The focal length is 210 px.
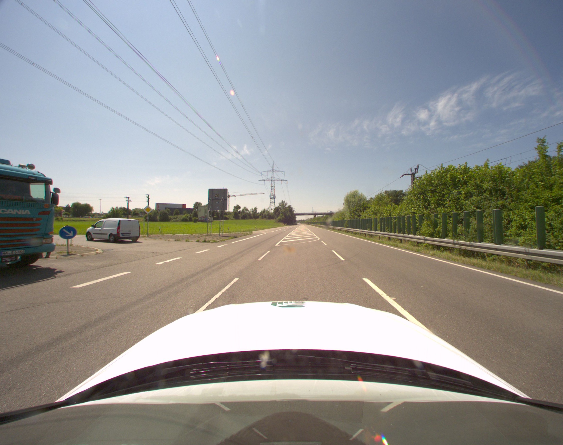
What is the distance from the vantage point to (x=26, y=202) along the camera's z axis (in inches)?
259

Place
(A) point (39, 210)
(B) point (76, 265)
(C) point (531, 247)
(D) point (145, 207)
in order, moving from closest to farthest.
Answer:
(C) point (531, 247) < (A) point (39, 210) < (B) point (76, 265) < (D) point (145, 207)

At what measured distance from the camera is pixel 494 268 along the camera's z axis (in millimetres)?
6638

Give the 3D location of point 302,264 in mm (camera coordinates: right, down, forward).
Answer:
(611, 1573, 7736)

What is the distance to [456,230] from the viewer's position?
37.8 feet

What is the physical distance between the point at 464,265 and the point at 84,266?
13427mm

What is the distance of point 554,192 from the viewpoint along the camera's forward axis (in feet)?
24.0

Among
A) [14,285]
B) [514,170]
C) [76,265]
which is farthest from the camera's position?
[514,170]

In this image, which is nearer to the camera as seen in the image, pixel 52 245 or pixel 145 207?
pixel 52 245

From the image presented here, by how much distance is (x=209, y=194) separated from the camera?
2474 cm

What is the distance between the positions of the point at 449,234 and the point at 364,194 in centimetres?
3012

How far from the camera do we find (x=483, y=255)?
27.1 feet

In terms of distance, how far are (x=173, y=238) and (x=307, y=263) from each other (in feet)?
51.3

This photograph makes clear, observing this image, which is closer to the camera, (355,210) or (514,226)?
(514,226)

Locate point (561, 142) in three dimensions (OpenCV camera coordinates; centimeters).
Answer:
(1262, -355, 964)

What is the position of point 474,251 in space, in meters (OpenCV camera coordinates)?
(7.45, 1.16, 8.32)

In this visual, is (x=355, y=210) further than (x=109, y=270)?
Yes

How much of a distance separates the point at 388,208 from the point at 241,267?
65.0 ft

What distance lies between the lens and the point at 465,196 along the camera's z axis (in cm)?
1436

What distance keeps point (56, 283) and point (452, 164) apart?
2021 centimetres

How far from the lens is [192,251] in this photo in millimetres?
11708

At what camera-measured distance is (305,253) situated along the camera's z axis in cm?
1050

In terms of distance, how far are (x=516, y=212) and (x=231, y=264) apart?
11.7m
